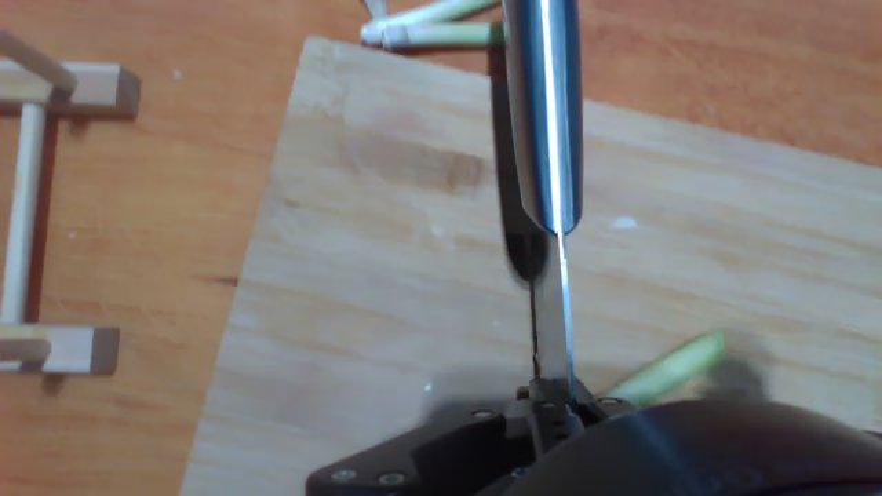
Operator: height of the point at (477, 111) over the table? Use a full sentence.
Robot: Relative to the table, the height of the point at (477, 111) is 0.016 metres.
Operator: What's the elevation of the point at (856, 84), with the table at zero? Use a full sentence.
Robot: Relative to the table, the height of the point at (856, 84) is 0.000 metres.
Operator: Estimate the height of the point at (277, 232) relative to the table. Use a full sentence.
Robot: The point at (277, 232) is 0.016 metres above the table.
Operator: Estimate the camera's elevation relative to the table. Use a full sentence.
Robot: The camera is 0.281 metres above the table.
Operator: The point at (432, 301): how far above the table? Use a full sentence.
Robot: The point at (432, 301) is 0.015 metres above the table.
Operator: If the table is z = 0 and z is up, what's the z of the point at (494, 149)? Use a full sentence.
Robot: Relative to the table, the height of the point at (494, 149) is 0.016 metres.
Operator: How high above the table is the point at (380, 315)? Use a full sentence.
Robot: Relative to the table, the height of the point at (380, 315) is 0.015 metres.
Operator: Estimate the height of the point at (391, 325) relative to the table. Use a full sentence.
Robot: Relative to the table, the height of the point at (391, 325) is 0.015 metres.
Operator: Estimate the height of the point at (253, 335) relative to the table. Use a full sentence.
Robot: Relative to the table, the height of the point at (253, 335) is 0.016 metres.
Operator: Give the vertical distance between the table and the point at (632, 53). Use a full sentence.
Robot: The point at (632, 53) is 0.000 metres above the table.
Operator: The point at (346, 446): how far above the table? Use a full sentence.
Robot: Measured up from the table, the point at (346, 446) is at 0.015 metres.
